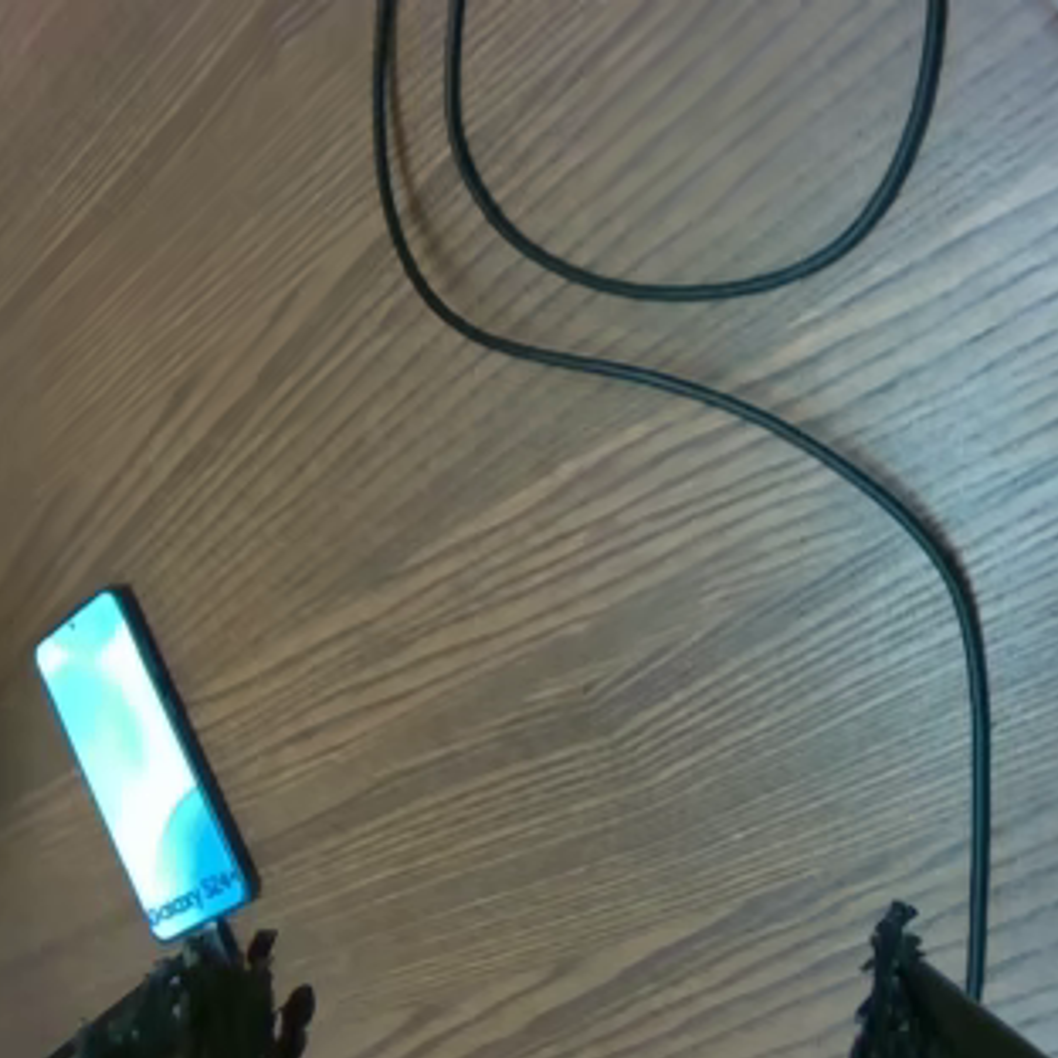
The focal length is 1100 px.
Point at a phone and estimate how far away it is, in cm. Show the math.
Location: (120, 710)
Edges: (75, 611), (212, 921)
Size in pixels = √((212 − 75)² + (921 − 611)²) = 339 px
True size ≈ 15.8 cm
Distance = focal length × true size / size in pixels = 1100 × 15.8 / 339 = 51.3 cm
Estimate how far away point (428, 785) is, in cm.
43.9
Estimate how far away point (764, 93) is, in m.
0.341
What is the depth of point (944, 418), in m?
0.327
